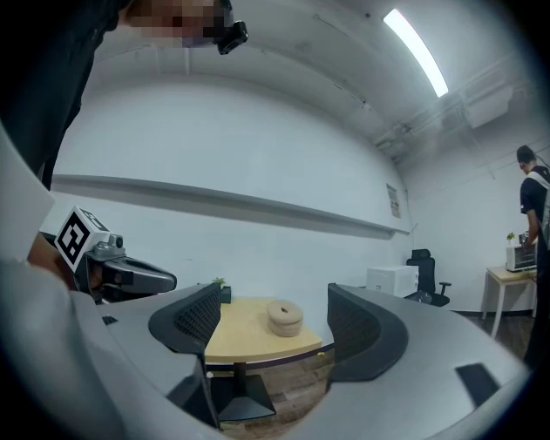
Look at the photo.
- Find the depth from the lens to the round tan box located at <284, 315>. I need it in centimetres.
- 52.7 centimetres.
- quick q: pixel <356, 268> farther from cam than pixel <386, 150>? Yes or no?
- No.
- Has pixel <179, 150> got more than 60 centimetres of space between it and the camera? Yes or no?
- Yes.
